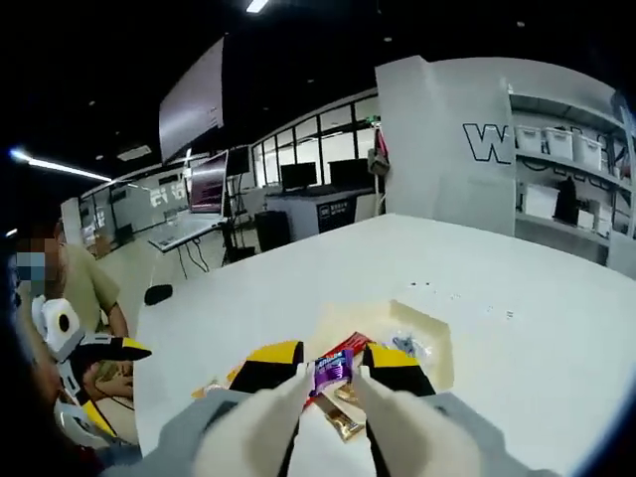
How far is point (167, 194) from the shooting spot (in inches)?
163.74

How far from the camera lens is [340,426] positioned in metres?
0.170

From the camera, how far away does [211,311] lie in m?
0.396

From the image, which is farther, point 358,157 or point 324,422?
point 358,157

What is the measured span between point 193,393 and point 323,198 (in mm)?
2210

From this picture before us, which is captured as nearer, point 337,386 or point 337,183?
point 337,386

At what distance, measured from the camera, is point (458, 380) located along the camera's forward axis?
0.204 metres

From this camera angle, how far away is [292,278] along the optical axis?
525 mm

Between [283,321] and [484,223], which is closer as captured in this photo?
[283,321]

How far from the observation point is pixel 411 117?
2.146 meters

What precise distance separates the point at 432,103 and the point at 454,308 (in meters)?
2.688

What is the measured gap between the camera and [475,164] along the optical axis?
1.880 meters

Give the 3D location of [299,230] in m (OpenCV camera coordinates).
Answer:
(-0.375, -0.234, 2.548)

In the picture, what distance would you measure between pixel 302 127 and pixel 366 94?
6.135 feet

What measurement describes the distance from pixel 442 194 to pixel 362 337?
253.3 cm

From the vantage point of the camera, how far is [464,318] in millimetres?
315

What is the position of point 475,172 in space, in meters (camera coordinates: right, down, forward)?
(1.701, -0.900, 1.910)

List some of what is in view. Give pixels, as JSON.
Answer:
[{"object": "purple packet", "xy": [331, 370]}]
